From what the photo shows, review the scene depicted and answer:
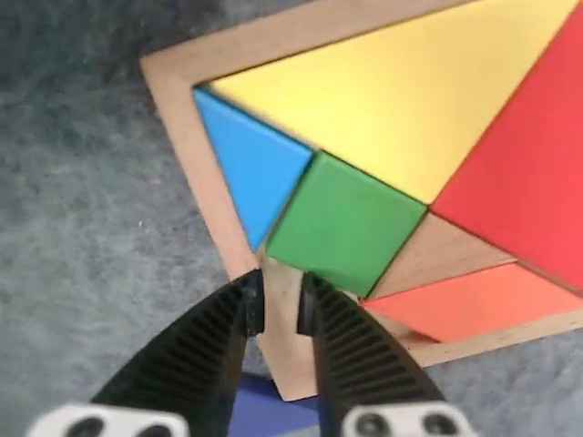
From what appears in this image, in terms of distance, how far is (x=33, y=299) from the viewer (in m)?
0.138

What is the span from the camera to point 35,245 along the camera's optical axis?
130mm

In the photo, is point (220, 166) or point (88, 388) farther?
point (88, 388)

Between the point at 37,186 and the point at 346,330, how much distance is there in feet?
0.321

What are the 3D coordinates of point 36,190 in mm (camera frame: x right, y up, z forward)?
(-74, 7, 124)

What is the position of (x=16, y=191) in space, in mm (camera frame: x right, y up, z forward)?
(-80, 7, 123)

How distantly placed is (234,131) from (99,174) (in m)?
0.045

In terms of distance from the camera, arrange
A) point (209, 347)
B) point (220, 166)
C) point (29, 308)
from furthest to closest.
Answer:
point (29, 308), point (220, 166), point (209, 347)

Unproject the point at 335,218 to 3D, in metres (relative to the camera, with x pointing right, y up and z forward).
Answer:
(0.014, -0.001, 0.122)

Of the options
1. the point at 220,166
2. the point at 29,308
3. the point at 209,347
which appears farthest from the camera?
the point at 29,308

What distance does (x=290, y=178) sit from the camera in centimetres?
11.7

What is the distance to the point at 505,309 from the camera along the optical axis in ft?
0.460

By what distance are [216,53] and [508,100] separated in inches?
3.07

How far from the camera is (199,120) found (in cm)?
10.9

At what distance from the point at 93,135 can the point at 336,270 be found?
0.082 meters

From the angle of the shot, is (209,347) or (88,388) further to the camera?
(88,388)

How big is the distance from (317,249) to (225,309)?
0.116 feet

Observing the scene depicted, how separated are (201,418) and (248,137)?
6.8 cm

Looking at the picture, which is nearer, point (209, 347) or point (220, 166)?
point (209, 347)

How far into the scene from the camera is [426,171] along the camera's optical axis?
0.387 feet

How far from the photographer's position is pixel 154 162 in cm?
12.2

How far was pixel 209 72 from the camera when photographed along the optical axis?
0.104 metres

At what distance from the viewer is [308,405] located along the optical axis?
15.9 cm
